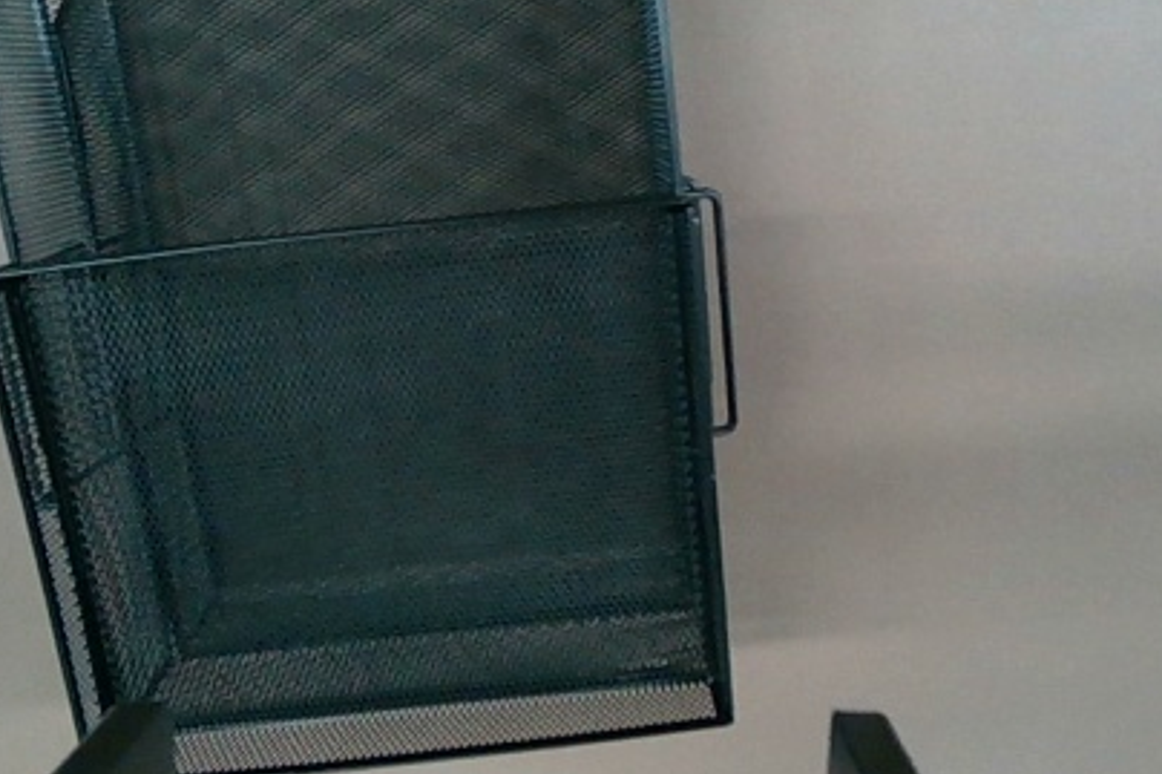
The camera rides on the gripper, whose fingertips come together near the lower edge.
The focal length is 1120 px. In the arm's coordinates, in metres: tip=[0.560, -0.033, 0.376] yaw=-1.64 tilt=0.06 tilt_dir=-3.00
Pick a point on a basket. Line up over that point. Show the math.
Basket: at (243, 53)
Spot straight below the gripper: (543, 318)
Error right in the image ≈ -0.134 m
Error up in the image ≈ 0.126 m
Image right, in the arm's axes = (cos(yaw), sin(yaw)) = (cos(-1.64), sin(-1.64)) = (-0.069, -0.998)
Image up, in the arm's axes = (-sin(yaw), cos(yaw)) = (0.998, -0.069)
Move = error right × image right + error up × image up = -0.134 × (-0.069, -0.998) + 0.126 × (0.998, -0.069) = (0.135, 0.125) m
Target = tip + move = (0.560, -0.033) + (0.135, 0.125) = (0.695, 0.092) m
Length of the move = √(0.135² + 0.125²) = 0.184 m
Lined up before the move (within 0.02 m)? 0.184 ≥ 0.02, so no
